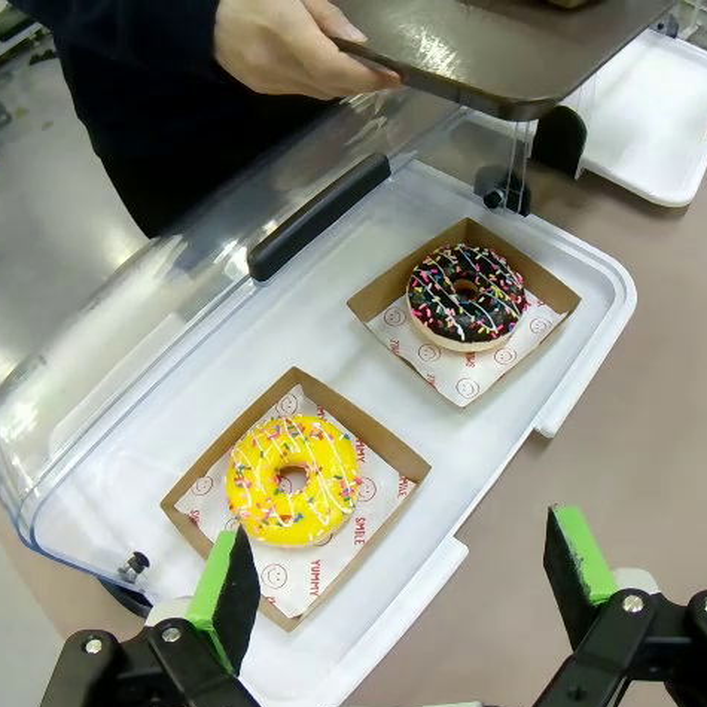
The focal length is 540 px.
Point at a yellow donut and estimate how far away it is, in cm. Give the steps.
Location: (276, 517)
Endpoints: (226, 480), (357, 480)
Span in the image = 357 − 226 = 131 px
Physical span ≈ 9.0 cm
Distance from the camera = focal length × physical span / span in the image = 540 × 9.0 / 131 = 37.1 cm
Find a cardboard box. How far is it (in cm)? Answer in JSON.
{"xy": [359, 423], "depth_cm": 38.1}
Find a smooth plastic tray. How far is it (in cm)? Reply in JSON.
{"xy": [279, 323], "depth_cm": 45.6}
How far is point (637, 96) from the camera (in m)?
0.615
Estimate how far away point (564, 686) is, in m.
0.069
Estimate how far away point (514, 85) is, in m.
0.238
